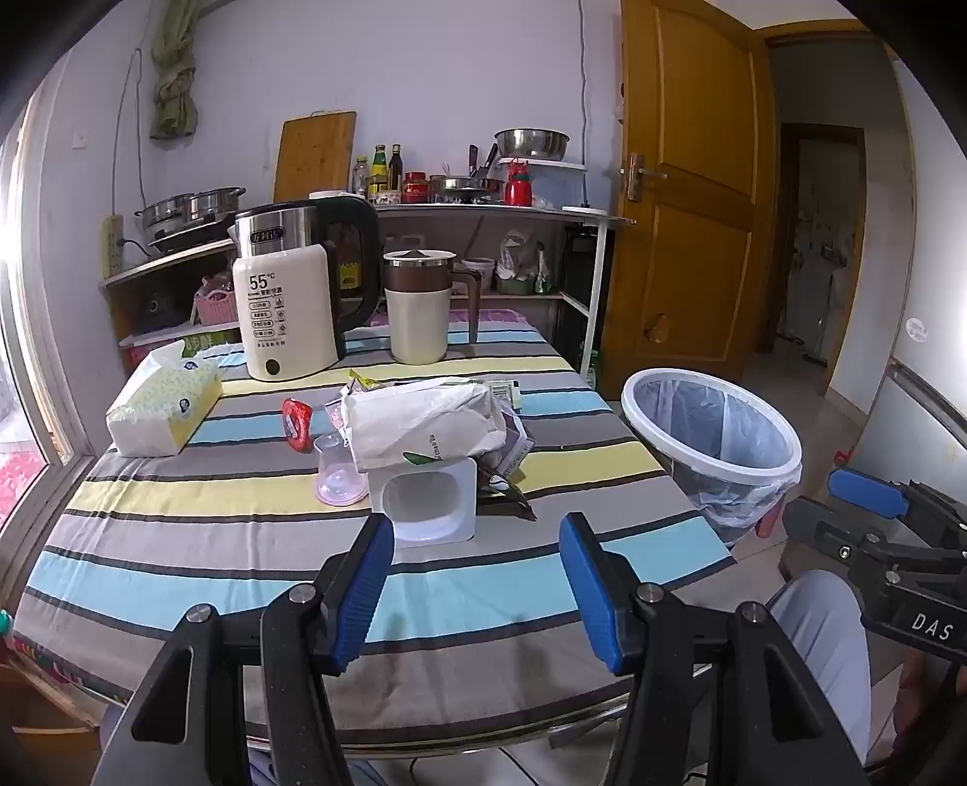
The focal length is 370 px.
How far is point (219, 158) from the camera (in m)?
0.966
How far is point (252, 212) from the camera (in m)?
0.321
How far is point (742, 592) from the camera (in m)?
0.184
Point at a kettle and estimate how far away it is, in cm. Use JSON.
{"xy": [294, 328], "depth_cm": 39.7}
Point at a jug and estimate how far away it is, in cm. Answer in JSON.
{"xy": [417, 279], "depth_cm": 40.2}
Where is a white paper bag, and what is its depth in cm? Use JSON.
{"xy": [445, 416], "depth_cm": 19.8}
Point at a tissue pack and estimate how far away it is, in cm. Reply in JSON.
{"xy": [169, 394], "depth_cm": 28.1}
